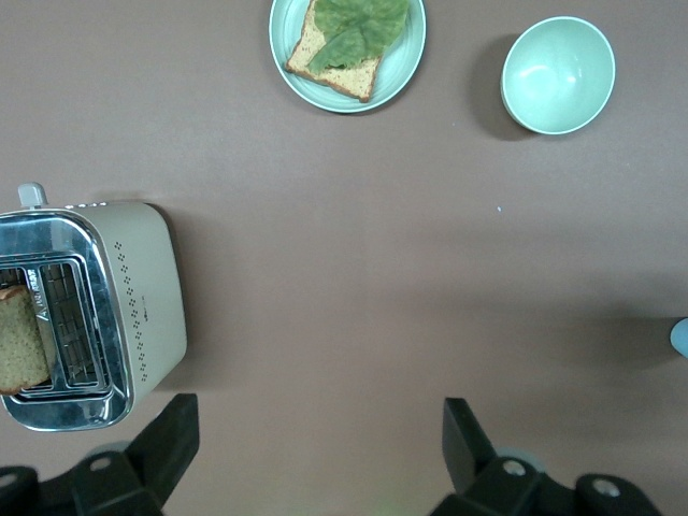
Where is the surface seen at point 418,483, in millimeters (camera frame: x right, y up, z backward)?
(115, -355, -666)

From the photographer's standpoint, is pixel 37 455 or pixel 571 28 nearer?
pixel 571 28

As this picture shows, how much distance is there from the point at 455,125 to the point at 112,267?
1.495 ft

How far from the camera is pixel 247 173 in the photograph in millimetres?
580

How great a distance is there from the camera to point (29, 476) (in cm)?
10.4

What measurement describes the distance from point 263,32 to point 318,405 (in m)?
0.54

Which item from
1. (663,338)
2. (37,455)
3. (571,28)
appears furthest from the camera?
(37,455)

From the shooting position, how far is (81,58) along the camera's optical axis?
0.56 metres

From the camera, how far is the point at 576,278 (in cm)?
59.6

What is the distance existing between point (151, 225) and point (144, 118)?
152mm

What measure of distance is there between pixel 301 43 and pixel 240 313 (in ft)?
1.25

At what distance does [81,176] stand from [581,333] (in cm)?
75.9

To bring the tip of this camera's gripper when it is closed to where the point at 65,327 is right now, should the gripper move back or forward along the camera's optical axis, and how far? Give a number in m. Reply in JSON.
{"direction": "forward", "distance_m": 0.287}

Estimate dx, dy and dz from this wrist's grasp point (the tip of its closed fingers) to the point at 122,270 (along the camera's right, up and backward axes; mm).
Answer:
(-239, 54, -295)

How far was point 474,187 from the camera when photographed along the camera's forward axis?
57.5cm

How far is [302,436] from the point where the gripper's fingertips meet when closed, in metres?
0.54

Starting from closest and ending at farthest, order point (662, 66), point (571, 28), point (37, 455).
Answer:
point (571, 28) < point (662, 66) < point (37, 455)

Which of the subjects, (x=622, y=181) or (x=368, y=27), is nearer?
(x=368, y=27)

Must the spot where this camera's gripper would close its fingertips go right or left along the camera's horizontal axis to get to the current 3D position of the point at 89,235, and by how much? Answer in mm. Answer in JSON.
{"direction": "left", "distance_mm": 256}

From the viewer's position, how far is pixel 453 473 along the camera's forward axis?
5.29 inches

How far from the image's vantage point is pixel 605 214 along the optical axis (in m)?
0.58

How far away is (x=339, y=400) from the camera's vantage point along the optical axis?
643 mm

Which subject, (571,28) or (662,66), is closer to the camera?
(571,28)

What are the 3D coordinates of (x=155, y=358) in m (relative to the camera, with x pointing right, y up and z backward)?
(-0.239, -0.119, -0.515)

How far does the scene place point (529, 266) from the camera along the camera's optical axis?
594mm

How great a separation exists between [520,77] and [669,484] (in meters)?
0.66

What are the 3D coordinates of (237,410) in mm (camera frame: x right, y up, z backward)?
(-173, -231, -651)
